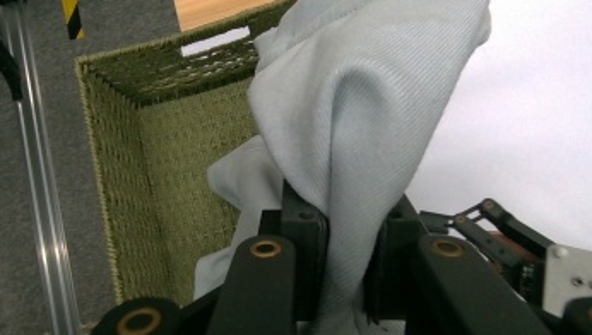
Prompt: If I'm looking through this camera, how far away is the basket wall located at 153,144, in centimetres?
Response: 45.3

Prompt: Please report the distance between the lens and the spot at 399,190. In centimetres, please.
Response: 8.1

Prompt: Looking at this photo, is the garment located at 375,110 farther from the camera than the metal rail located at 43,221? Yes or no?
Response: no

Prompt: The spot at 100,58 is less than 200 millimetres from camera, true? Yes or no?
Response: no

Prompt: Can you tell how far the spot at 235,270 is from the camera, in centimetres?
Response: 6.7

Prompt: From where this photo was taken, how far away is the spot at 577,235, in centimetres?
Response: 41.1

